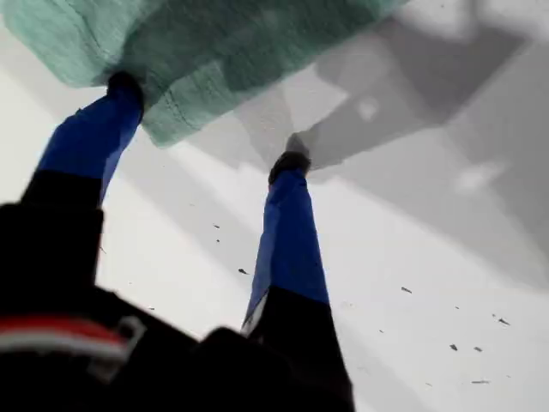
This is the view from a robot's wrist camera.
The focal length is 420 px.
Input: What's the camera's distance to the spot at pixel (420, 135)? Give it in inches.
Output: 5.4
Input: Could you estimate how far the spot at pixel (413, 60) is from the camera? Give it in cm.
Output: 12.5
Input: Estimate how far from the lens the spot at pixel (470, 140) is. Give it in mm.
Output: 133
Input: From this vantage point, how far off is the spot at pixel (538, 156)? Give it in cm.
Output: 12.8
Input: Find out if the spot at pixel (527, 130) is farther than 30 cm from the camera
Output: no
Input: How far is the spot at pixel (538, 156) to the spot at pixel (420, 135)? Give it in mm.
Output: 34
